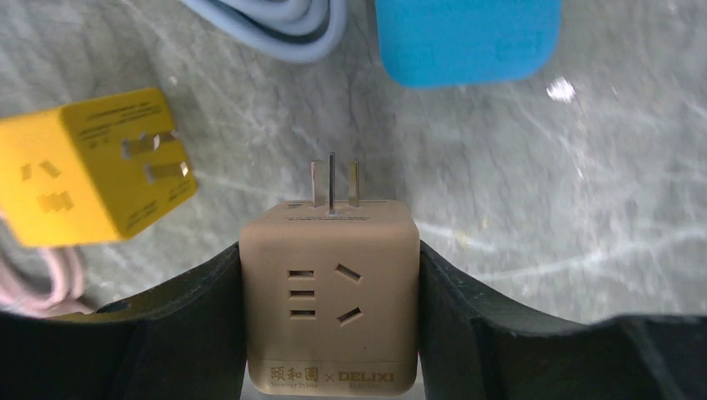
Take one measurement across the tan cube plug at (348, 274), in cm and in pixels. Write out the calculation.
Physical size ≈ 5.4 cm
Edge pixels: (243, 274), (418, 274)
Apparent size = 418 − 243 = 175 px
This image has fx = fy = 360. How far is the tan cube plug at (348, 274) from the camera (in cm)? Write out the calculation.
Depth = focal length × physical size / apparent size = 360 × 5.4 / 175 = 11.1 cm
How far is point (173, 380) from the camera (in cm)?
7.5
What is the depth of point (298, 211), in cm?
13.0
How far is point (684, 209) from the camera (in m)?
0.160
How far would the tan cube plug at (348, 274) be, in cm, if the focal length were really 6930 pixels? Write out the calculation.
Depth = focal length × physical size / apparent size = 6930 × 5.4 / 175 = 213.8 cm
